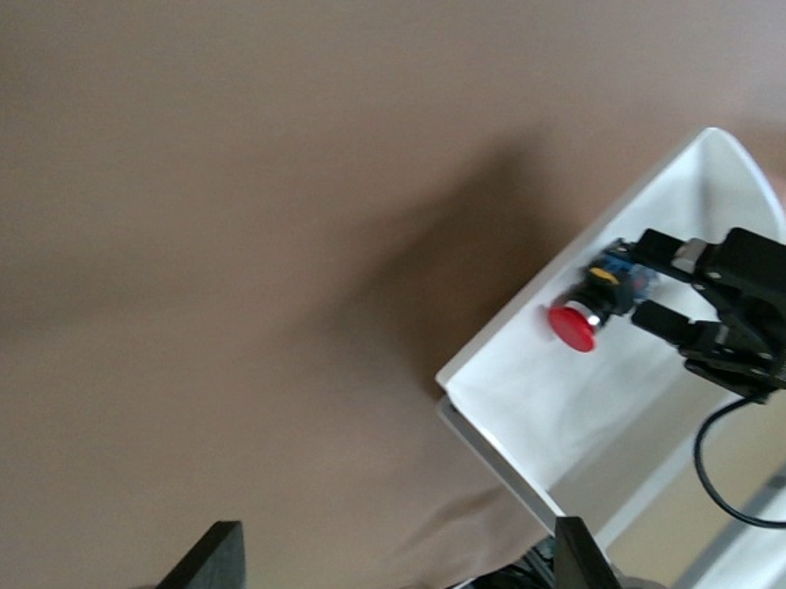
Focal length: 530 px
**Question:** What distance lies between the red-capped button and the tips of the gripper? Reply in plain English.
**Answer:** The red-capped button lies roughly 9.2 inches from the fingertips.

